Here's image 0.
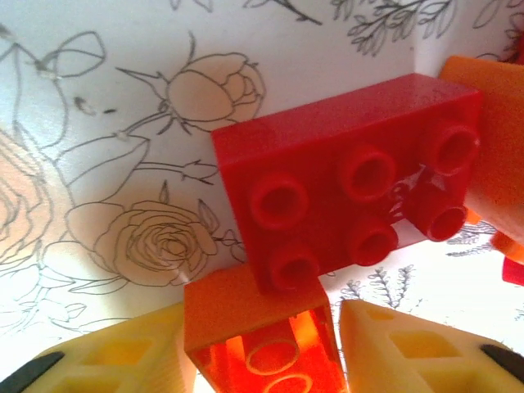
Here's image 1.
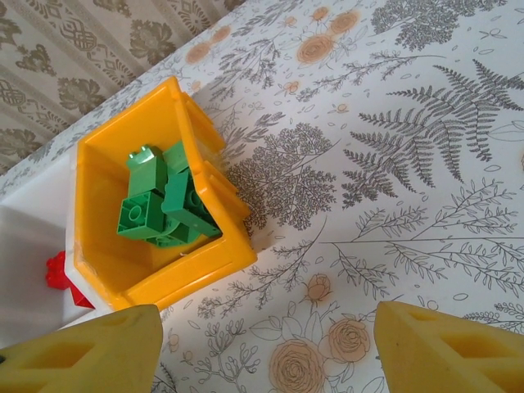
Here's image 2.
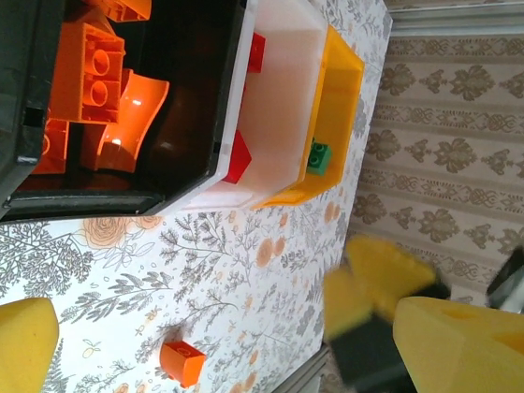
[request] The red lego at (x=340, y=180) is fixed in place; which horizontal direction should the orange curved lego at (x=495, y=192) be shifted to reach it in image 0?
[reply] left
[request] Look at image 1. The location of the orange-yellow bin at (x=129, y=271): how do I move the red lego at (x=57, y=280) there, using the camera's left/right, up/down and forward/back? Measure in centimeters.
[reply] 10.0 centimetres to the right, 2.3 centimetres up, 5.8 centimetres back
